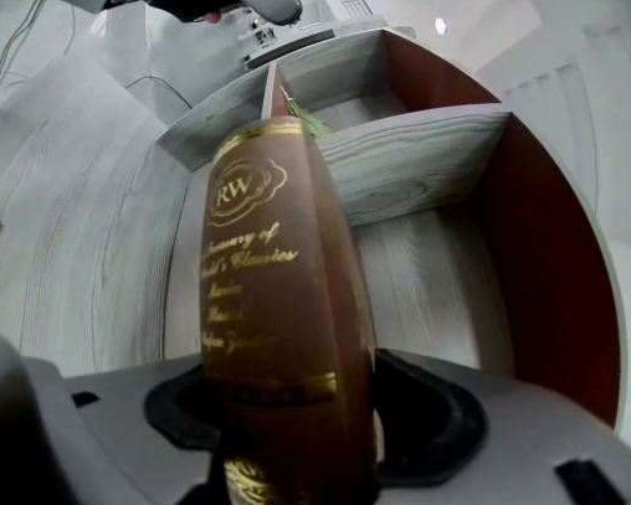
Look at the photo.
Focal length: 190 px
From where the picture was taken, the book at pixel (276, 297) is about 0.071 m away.
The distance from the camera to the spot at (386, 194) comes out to 0.183 m.
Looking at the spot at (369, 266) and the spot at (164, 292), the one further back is the spot at (164, 292).
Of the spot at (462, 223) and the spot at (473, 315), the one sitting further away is the spot at (462, 223).
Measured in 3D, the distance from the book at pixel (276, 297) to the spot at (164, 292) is 0.390 m.
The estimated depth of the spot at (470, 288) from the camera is 0.175 m.
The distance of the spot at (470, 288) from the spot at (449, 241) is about 0.061 m.
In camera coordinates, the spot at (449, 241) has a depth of 0.201 m.
